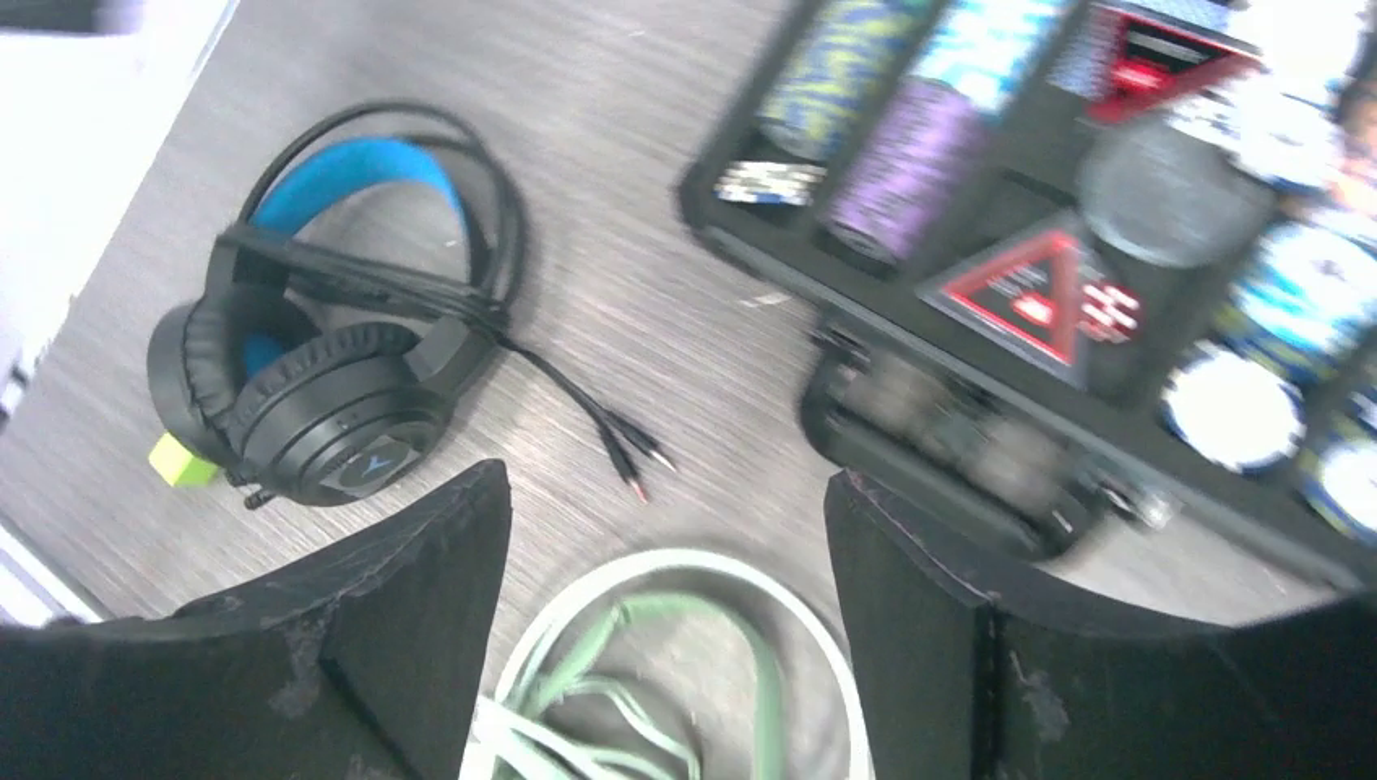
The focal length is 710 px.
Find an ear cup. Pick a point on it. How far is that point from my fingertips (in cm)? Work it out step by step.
Where the fingertips would meet: at (665, 484), depth ≈ 14.9 cm
Ear cup: at (371, 340), depth ≈ 33.7 cm
Forward = object depth − fingertip depth = 33.7 − 14.9 = 18.8 cm
Right of the fingertips ≈ -14.5 cm
Down from the fingertips ≈ -4.6 cm
Total distance = √(forward² + right² + down²) = √(18.8² + (-14.5)² + (-4.6)²) = 24.2 cm
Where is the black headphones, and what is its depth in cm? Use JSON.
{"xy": [312, 410], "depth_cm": 32.3}
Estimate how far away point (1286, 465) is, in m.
0.261
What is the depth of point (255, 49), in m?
0.470
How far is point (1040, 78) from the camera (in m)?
0.295
